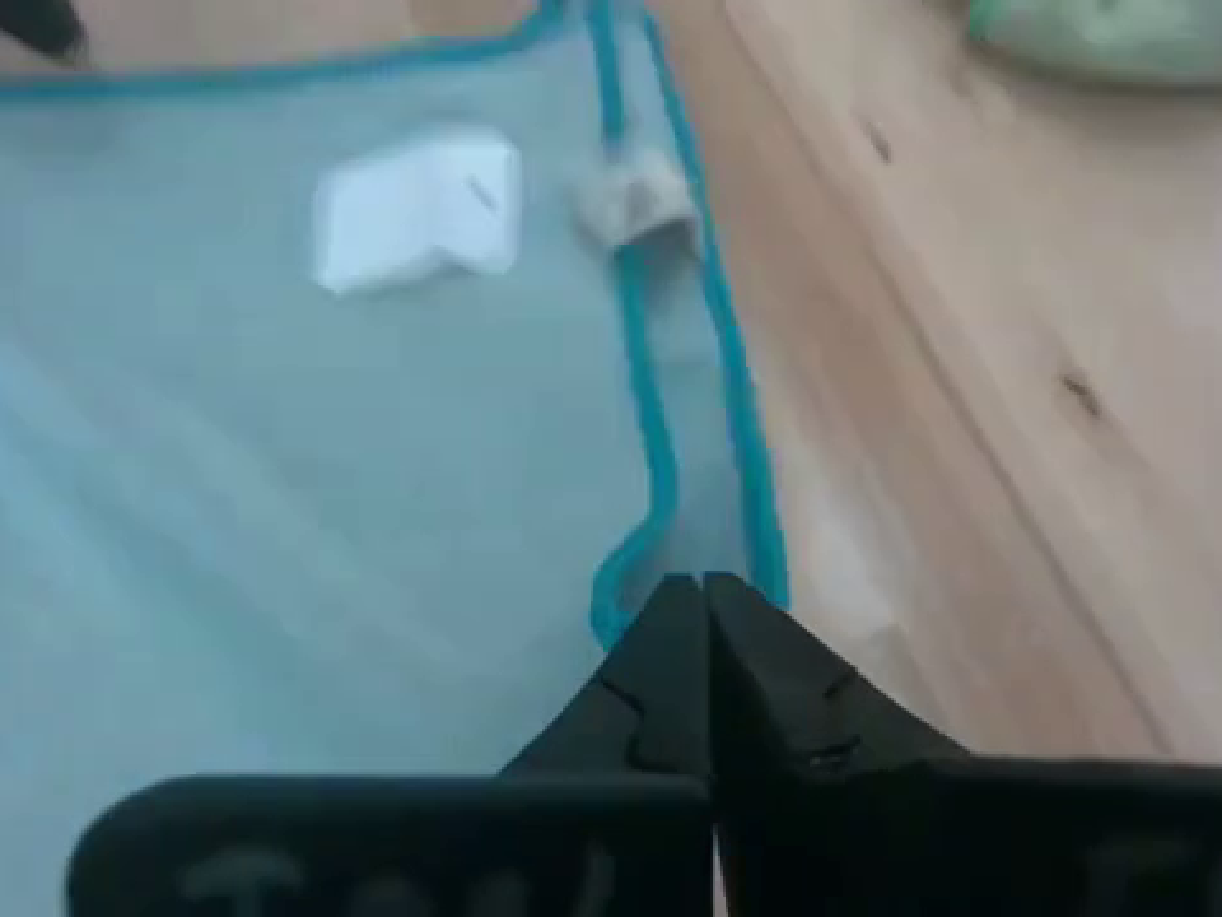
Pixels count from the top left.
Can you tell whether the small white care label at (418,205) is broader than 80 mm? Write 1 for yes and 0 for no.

0

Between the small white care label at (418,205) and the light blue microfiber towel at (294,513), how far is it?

0.080 m

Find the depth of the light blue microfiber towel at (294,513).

0.175 m

